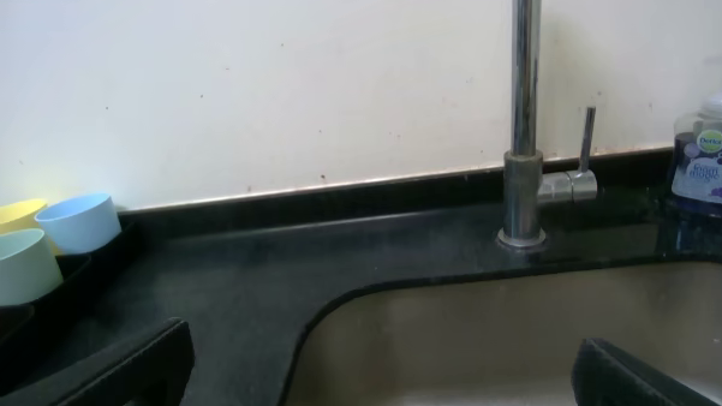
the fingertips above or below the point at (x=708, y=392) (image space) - above
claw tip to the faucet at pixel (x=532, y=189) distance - 33cm
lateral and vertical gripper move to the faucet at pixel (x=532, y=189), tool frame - 14cm to the right, then 9cm down
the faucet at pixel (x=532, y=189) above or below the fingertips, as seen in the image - above
